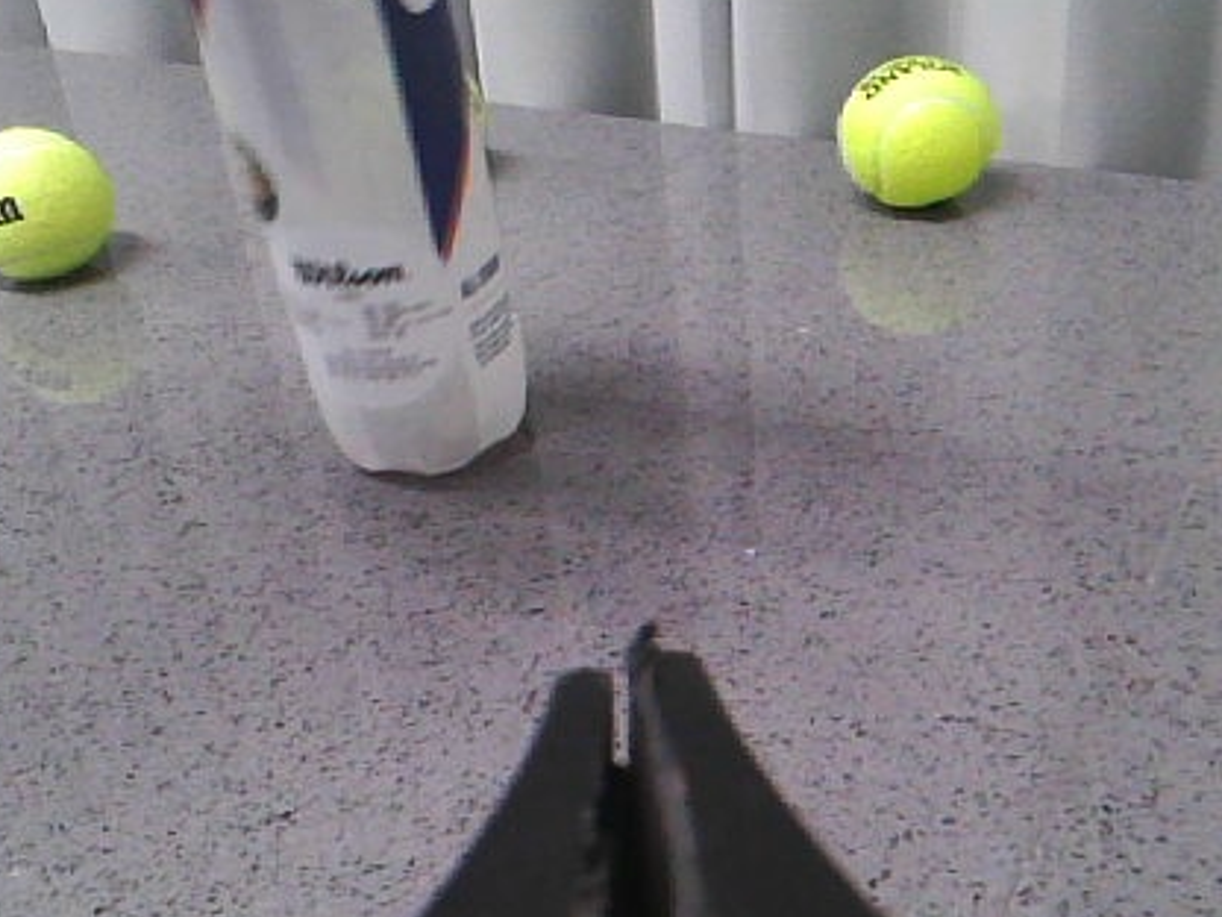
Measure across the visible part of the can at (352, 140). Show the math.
Physical size: about 7.4 cm
Edges: (236, 173), (470, 107)
Size in the image = sqrt((470 - 236)^2 + (173 - 107)^2) = 243 px
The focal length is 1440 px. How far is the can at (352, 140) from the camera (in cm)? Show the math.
Distance from the camera = focal length * physical size / size in the image = 1440 * 7.4 / 243 = 43.9 cm
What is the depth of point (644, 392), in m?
0.528
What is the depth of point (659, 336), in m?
0.566
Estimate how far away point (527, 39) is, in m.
0.813
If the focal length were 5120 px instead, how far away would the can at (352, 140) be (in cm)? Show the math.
Distance from the camera = focal length * physical size / size in the image = 5120 * 7.4 / 243 = 155.9 cm
